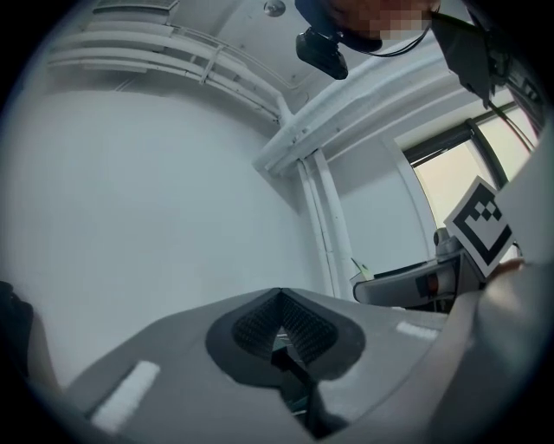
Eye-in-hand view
Query: How far does the camera sit from the spot at pixel column 324, row 243?
A. 36.2 in B. 74.9 in
Result: A
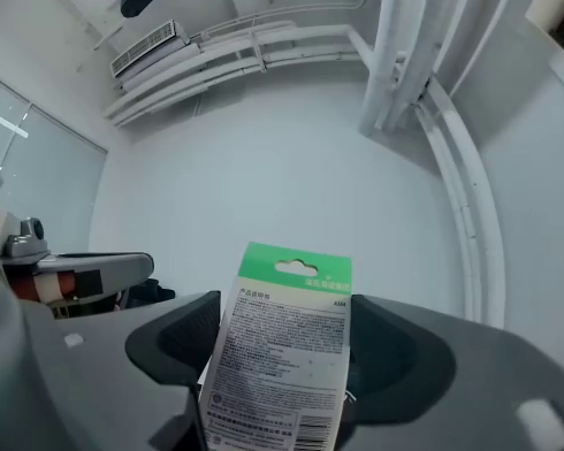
Query: How far does the camera sit from the spot at pixel column 335, row 223?
A. 25.8 in B. 41.2 in
Result: B
